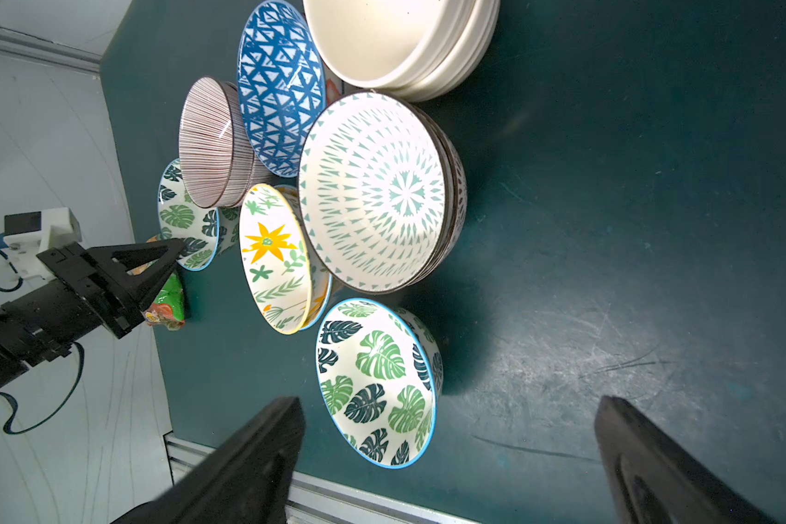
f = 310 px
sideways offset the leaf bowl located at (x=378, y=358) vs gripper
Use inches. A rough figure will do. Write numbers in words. Two inches to the left.
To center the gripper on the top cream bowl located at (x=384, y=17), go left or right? Left.
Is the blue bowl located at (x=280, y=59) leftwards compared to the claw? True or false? True.
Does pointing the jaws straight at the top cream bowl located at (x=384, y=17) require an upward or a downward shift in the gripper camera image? Up.
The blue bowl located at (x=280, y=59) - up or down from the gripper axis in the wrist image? Up.
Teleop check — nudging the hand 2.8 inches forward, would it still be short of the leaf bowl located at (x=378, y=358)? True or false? True.
